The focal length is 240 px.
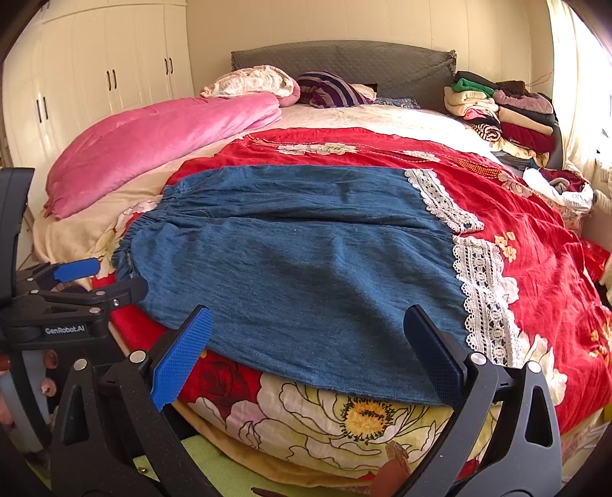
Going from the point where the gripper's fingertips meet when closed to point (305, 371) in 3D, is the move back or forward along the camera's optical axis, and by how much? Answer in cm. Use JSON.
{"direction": "forward", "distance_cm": 3.5}

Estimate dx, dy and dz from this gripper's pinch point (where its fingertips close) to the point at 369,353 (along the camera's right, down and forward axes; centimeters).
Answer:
(5.0, 5.1, 4.0)

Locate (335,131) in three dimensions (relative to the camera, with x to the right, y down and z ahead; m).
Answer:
(0.095, -0.356, 0.683)

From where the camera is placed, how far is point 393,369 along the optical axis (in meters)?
0.157

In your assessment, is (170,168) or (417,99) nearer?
(170,168)

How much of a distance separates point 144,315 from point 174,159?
25.17 inches

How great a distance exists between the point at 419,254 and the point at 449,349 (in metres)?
0.190

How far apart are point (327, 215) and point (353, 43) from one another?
2.144 metres

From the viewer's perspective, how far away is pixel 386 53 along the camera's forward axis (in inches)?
57.04

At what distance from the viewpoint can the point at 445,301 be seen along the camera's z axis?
7.64 inches

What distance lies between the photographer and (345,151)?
533mm

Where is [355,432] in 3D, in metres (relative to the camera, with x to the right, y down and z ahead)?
(0.038, 0.141, 0.132)

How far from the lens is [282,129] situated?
760 mm

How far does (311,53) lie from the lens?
164.4 cm

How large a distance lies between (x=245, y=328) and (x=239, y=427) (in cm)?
9.2

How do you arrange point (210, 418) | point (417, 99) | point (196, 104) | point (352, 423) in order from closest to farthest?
point (352, 423) < point (210, 418) < point (196, 104) < point (417, 99)

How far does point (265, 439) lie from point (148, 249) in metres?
0.254

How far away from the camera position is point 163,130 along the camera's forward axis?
0.620 metres

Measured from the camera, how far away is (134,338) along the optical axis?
0.648 feet

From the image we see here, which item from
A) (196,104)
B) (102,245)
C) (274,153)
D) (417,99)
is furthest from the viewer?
(417,99)

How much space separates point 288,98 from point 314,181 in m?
1.297

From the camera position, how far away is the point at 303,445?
0.438 feet

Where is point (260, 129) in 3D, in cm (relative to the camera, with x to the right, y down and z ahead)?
(-19.3, -48.9, 90.6)

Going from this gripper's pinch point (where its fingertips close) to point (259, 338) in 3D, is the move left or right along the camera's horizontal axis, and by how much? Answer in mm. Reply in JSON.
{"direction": "left", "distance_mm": 40}

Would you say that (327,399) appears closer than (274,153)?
Yes

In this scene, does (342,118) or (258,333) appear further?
(342,118)

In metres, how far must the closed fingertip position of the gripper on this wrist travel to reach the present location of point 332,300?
0.079
